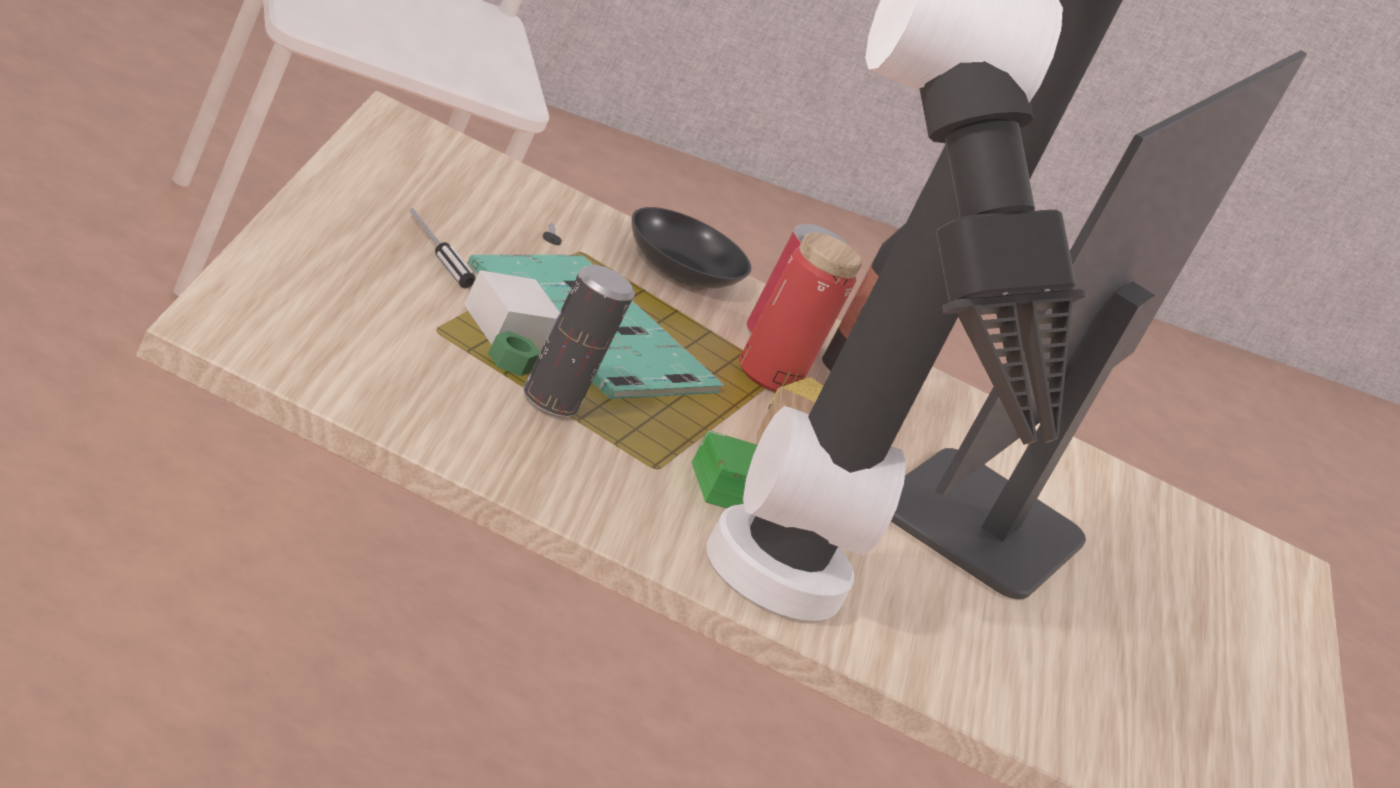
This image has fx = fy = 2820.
Question: Quick one: depth of the nut near (514, 353)? [meters]
Answer: Around 2.54 metres.

Question: How far apart are the jar near (800, 312) and the spot at (799, 396) in real space, point to point? [meters]
Answer: Straight line: 0.11 metres.

Question: Range to the screwdriver near (449, 257)? [meters]
Answer: Looks like 2.67 metres.

Question: I'm checking: the spot at (946, 730) further than 1.3 metres from the camera? Write 1 for yes and 0 for no.
Answer: 1

Question: The screwdriver near (449, 257) and the can near (578, 341): distance? [meters]
Answer: Around 0.25 metres, point to point.

